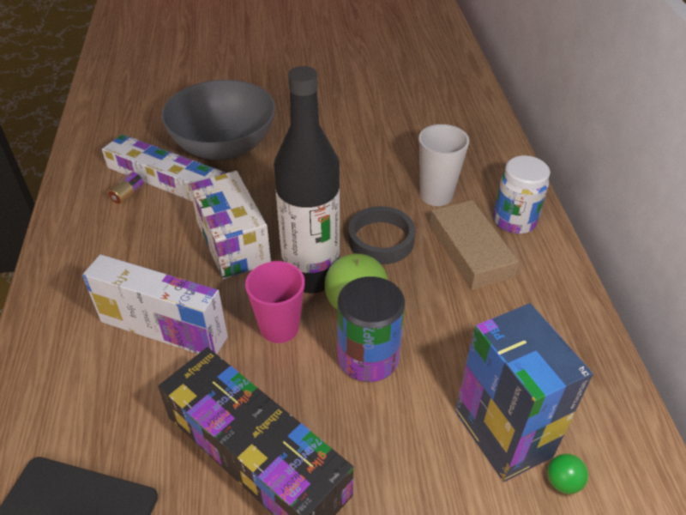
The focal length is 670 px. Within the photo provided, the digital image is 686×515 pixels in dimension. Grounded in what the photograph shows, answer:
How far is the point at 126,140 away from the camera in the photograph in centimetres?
105.1

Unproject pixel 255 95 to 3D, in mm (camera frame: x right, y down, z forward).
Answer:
(-146, -269, 1115)

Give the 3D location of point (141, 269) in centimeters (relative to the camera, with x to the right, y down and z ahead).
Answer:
(-23.6, 1.5, 78.8)

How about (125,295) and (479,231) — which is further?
(479,231)

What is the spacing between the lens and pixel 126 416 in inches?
29.64

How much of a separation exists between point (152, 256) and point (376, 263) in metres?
0.32

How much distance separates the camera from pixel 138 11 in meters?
1.43

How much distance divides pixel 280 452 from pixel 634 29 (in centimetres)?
68.6

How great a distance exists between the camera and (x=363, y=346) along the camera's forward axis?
733 mm

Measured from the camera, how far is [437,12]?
1.43 metres

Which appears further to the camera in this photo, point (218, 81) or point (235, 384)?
point (218, 81)

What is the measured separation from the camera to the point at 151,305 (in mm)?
773

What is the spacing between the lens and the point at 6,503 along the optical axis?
2.213ft

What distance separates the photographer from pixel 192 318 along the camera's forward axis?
0.76 meters

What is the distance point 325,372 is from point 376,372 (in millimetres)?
64

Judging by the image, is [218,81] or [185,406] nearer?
[185,406]

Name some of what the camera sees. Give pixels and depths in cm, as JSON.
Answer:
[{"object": "box", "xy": [520, 390], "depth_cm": 60.4}, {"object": "can", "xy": [370, 328], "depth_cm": 70.8}, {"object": "cup", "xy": [276, 289], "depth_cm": 82.8}]

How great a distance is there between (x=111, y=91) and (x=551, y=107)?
2.559 ft
